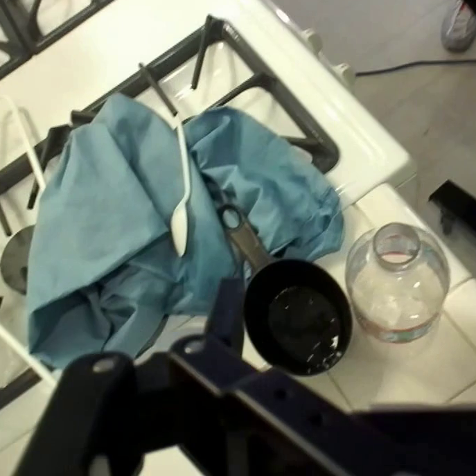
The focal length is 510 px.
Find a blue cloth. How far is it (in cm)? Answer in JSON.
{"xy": [113, 280], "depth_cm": 45.1}
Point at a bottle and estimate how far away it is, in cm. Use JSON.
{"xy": [396, 262], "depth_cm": 27.3}
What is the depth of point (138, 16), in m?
0.672
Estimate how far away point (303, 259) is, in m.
0.469
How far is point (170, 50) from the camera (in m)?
0.628
